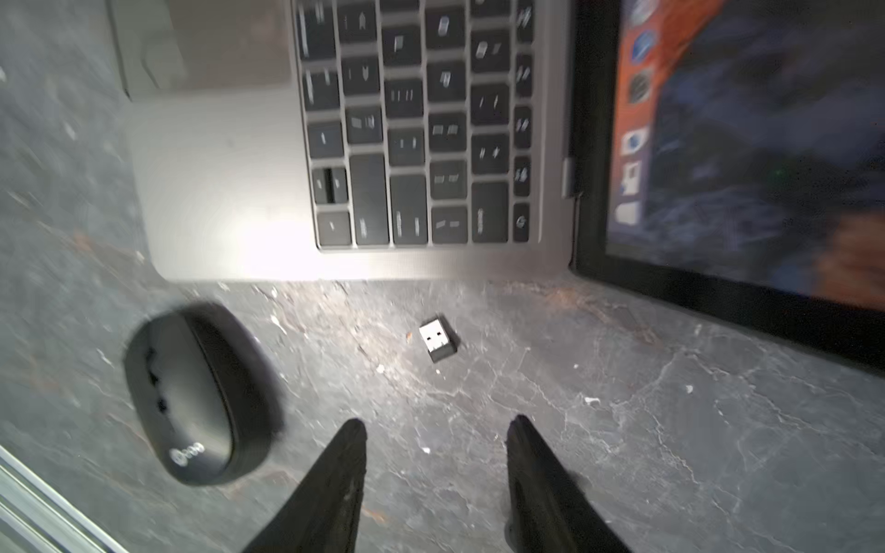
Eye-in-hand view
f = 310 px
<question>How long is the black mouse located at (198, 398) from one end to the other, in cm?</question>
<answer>approximately 9.2 cm</answer>
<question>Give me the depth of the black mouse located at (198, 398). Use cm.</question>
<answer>approximately 16.1 cm</answer>
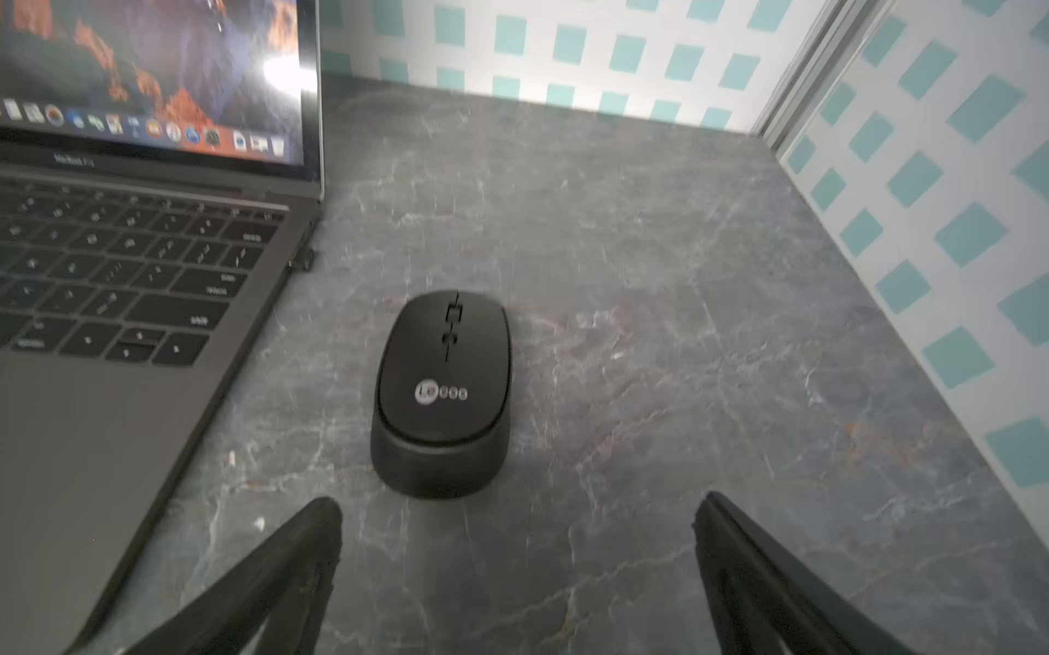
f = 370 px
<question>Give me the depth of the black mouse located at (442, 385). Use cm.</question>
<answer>approximately 15.3 cm</answer>
